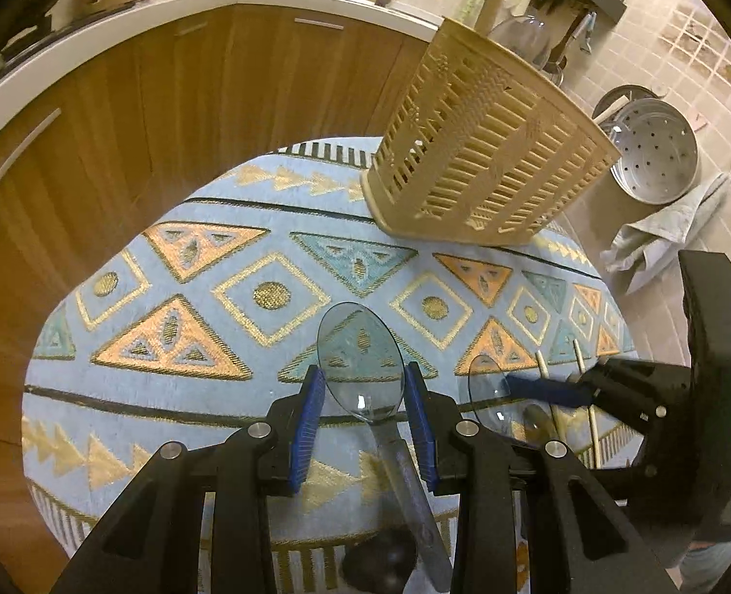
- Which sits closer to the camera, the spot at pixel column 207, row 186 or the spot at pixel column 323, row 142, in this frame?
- The spot at pixel column 207, row 186
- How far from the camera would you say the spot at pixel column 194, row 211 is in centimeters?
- 16.0 centimetres
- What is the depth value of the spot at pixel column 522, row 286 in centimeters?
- 24.0 centimetres
